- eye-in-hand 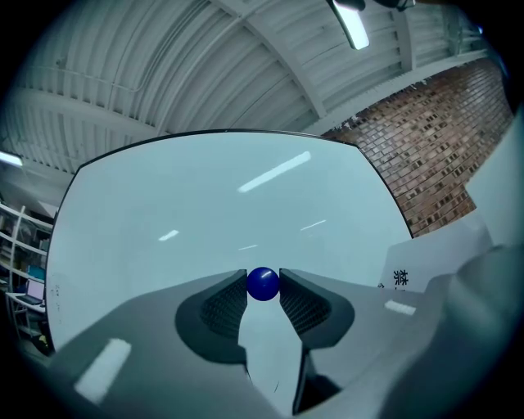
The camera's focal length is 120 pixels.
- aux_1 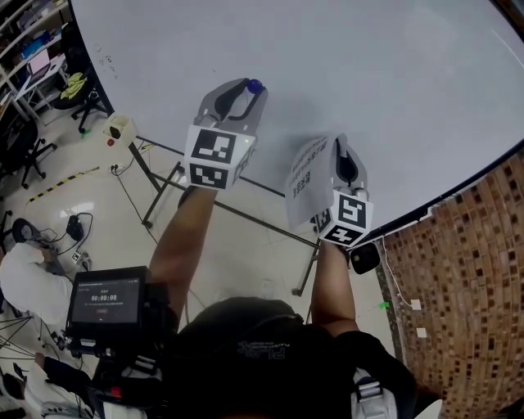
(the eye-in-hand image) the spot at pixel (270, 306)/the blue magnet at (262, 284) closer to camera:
The blue magnet at (262, 284)
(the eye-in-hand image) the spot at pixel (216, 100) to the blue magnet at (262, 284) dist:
1624mm
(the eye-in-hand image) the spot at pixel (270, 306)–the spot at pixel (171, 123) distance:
1820mm
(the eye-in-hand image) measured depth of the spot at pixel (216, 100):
1023mm
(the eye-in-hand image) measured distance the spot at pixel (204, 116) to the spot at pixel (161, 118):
500mm
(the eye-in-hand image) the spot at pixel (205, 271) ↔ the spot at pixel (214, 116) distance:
1614mm
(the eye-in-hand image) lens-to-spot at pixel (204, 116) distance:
1139mm
